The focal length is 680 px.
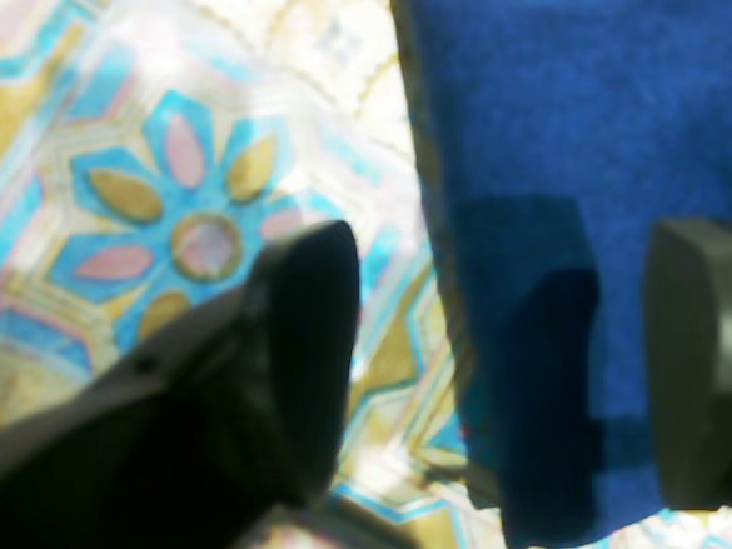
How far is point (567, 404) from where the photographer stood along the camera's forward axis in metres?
0.18

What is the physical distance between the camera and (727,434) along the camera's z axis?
0.249 feet

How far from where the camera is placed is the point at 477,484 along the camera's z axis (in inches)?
7.42

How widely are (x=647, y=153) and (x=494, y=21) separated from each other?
5.4 cm

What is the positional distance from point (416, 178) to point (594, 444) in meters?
0.09

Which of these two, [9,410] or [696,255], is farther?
[9,410]

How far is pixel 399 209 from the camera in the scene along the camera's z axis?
189 mm

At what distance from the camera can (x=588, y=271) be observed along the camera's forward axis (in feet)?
0.59

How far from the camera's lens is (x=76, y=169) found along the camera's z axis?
18.4 centimetres

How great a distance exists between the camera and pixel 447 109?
0.580ft

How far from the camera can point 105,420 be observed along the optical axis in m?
0.07

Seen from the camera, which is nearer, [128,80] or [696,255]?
[696,255]

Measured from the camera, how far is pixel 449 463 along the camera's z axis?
188 millimetres

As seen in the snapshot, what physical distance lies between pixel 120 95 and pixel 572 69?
0.11 metres

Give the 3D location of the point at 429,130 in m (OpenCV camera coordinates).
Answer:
(0.018, -0.039, 0.189)

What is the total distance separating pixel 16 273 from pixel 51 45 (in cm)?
5.4

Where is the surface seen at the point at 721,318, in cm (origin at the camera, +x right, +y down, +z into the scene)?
(4.2, 0.5, 7.4)

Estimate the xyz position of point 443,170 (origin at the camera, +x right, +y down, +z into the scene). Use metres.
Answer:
(0.021, -0.027, 0.180)

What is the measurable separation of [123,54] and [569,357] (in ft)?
0.44

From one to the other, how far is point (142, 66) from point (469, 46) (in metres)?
0.08
